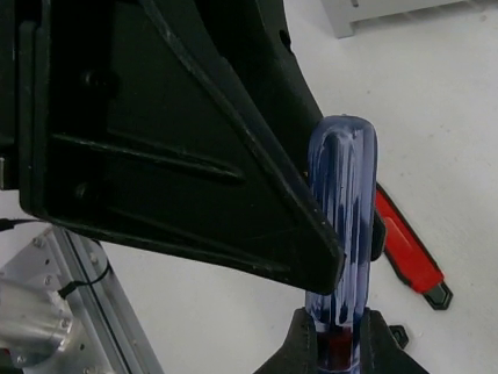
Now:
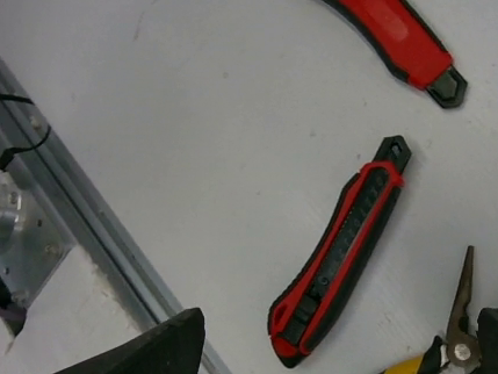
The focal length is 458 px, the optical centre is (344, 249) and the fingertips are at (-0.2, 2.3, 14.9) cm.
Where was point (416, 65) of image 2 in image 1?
[417, 276]
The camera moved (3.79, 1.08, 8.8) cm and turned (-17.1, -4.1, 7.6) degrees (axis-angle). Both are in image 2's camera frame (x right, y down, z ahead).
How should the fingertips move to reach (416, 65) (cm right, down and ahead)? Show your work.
Match in image 1: (417, 276)
Lens distortion: small
With the camera's turn undone = (417, 276) rotated by (17.1, 4.1, -7.6) degrees = (448, 124)
Shift in y = 124 − 65 = 59 px
Pixels from centre = 124 − 249 = -125 px
Depth = (focal length × move down − pixels from centre × move ahead) ÷ shift = (458 × 1.08 − (-125) × 8.8) ÷ 59 = (494.64 − (-1100)) ÷ 59 = 1594.64 ÷ 59 = 27.0 cm
Right of the camera = (x − centre x) × depth ÷ focal length = (416 − 344) × 27.0 ÷ 458 = 4.2 cm
Down from the camera = (y − centre y) × depth ÷ focal length = (65 − 249) × 27.0 ÷ 458 = -10.8 cm
Offset = (right, down, depth) − fingertips = (4.2, -10.8, 27.0) − (-0.2, 2.3, 14.9) = (4.4, -13.1, 12.1) cm
Between the fingers? no
